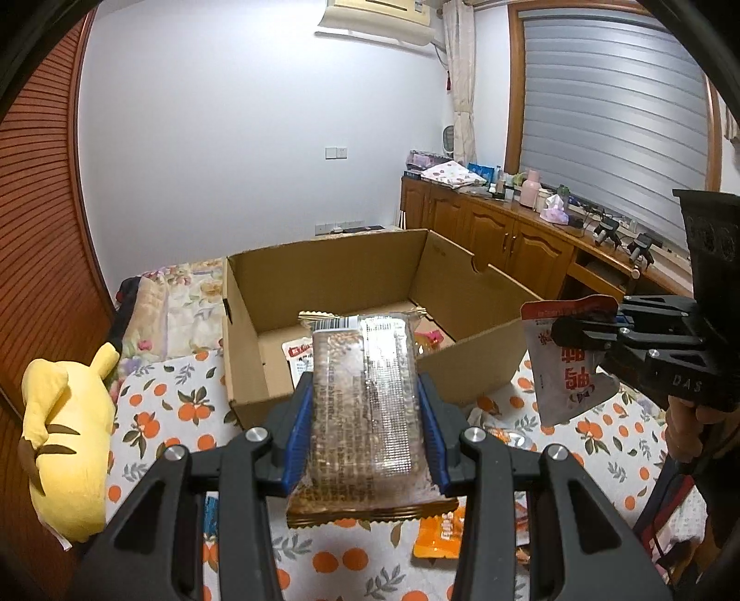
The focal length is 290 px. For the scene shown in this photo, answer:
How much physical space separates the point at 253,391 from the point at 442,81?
271.8 cm

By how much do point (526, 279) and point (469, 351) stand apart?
143.6 centimetres

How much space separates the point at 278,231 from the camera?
2.019 metres

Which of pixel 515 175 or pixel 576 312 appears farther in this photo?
pixel 515 175

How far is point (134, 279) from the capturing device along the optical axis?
85.0 centimetres

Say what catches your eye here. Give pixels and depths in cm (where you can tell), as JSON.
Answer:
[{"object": "open cardboard box", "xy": [324, 259], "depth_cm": 38.5}, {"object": "yellow plush toy", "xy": [65, 430]}, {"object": "orange-print tablecloth", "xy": [157, 416], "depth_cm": 25.0}, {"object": "clear brown cracker pack", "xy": [366, 407]}, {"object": "wooden cabinet", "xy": [504, 243], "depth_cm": 148.4}]

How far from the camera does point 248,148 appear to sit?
1.587m

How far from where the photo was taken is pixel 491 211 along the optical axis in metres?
1.502

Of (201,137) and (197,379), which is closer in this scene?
(197,379)

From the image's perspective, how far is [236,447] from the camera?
0.070 metres

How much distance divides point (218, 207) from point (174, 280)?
930 mm

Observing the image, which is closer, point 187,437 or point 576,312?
point 576,312

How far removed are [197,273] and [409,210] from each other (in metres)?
1.730

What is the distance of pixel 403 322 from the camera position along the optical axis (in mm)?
127

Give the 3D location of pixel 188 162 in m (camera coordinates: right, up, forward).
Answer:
(-1.191, 0.958, 1.429)

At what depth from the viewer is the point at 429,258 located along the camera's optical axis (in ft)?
1.430

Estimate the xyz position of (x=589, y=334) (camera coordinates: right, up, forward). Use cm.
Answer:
(13.1, -1.6, 13.1)

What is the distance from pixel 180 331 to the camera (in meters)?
0.774
